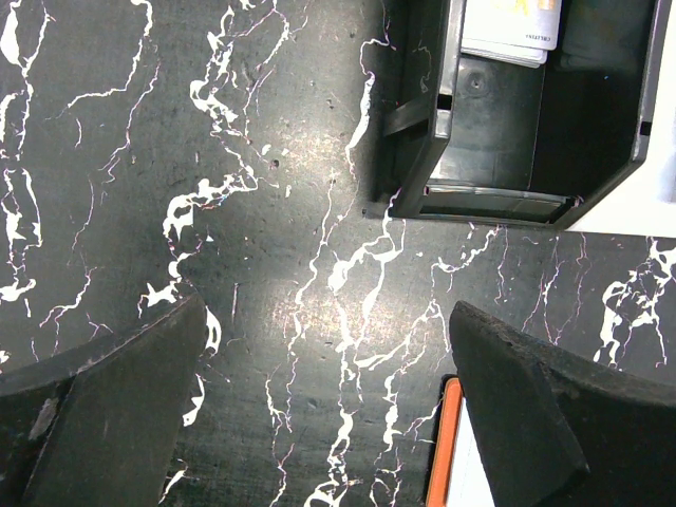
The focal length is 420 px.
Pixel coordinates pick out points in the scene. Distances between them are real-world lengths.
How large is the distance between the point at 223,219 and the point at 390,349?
0.142m

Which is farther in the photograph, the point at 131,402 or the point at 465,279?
the point at 465,279

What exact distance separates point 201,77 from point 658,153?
12.80 inches

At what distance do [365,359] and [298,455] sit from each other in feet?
0.270

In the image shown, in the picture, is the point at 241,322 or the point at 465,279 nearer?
the point at 241,322

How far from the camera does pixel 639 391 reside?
0.070 metres

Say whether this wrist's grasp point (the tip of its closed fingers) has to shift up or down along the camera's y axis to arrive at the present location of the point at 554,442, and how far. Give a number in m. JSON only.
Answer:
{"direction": "down", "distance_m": 0.017}

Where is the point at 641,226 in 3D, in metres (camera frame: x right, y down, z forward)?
(0.203, -0.020, 0.267)

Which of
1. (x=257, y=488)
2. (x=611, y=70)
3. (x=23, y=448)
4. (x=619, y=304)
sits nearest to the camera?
(x=23, y=448)

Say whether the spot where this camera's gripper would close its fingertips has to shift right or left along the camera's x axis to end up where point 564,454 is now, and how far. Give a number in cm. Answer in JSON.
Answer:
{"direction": "right", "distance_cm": 4.5}

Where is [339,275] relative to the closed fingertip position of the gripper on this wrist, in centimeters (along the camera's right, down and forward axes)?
(0.8, -0.7, 12.4)

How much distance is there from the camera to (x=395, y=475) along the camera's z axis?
30.3 cm

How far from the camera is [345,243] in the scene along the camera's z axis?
27.1 cm

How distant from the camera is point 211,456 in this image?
0.904 ft

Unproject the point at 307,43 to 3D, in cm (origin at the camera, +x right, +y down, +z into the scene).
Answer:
(-1.4, -12.9, 24.9)

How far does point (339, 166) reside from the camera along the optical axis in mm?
263

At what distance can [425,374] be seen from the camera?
29.5cm

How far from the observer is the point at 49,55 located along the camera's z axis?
225 mm

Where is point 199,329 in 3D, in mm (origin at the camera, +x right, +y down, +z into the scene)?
(-46, 25, 144)

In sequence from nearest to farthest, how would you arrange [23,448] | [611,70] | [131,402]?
[23,448], [131,402], [611,70]

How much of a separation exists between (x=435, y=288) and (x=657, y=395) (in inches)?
8.70

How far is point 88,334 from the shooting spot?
250 millimetres

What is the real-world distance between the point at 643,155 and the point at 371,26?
169 mm

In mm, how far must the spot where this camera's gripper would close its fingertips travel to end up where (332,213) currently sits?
126

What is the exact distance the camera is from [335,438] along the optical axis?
11.41 inches

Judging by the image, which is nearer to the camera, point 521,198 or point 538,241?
point 521,198

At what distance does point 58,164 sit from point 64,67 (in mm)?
54
